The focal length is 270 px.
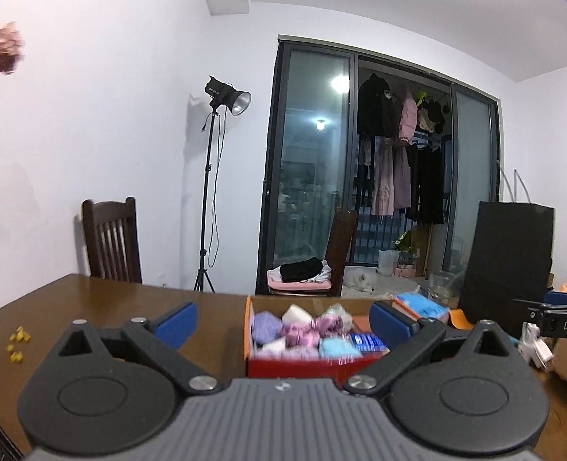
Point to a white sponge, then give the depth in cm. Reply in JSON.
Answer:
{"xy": [296, 314], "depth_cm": 47.8}

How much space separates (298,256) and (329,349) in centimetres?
181.4

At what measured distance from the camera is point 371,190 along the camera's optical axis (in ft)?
11.00

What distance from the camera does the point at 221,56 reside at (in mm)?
1740

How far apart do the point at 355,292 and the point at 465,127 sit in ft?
6.65

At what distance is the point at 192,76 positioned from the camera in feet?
5.44

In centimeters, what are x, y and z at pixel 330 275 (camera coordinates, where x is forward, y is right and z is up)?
(172.1, 30.4, -29.0)

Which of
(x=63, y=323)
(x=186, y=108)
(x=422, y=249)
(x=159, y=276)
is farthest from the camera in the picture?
(x=422, y=249)

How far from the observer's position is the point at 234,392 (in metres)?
0.06

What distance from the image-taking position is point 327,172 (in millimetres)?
2078

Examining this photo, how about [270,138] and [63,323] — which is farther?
[270,138]

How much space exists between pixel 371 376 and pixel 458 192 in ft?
8.41

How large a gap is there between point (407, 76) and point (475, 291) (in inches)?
91.49

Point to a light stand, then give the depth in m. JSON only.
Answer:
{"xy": [205, 190], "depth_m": 1.692}

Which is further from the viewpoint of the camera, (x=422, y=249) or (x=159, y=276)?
(x=422, y=249)

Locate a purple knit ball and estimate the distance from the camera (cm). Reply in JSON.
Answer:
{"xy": [265, 326], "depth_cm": 45.6}

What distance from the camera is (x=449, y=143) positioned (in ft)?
9.36

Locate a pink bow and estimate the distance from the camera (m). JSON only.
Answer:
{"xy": [303, 330], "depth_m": 0.433}

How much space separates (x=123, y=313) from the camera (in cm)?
49.5

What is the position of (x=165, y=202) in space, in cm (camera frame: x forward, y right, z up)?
(156.1, -72.1, 17.3)

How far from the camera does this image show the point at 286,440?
0.134 feet

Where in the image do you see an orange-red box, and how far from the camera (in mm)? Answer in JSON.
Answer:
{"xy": [285, 365], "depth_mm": 310}
